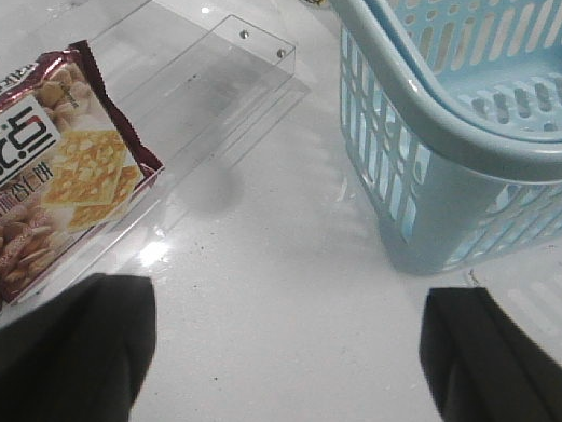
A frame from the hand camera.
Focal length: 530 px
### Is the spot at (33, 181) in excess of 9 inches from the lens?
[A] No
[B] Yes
[B] Yes

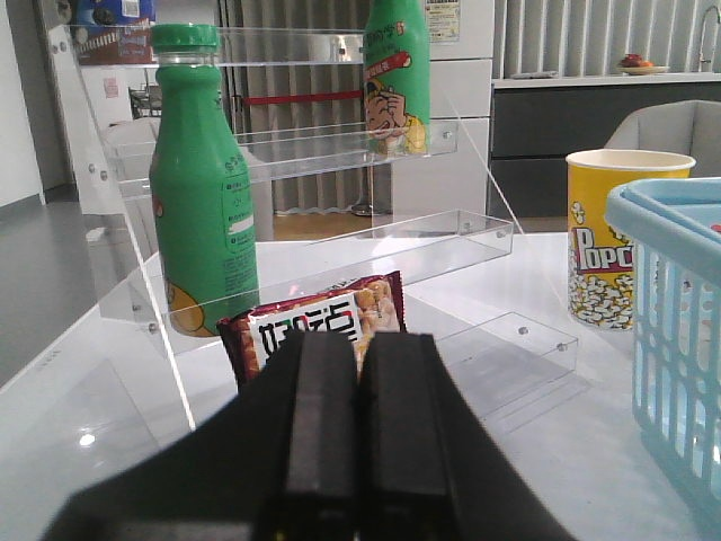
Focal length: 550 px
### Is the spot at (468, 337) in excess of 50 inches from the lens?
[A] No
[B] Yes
[A] No

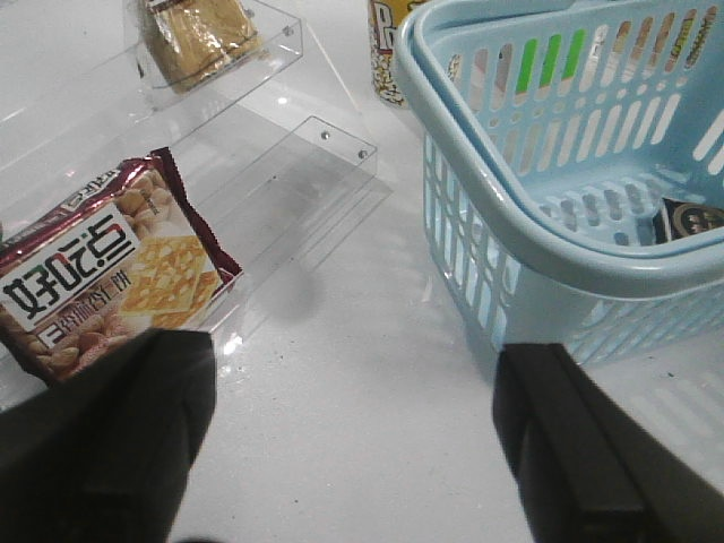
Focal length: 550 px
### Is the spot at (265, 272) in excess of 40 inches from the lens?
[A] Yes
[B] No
[B] No

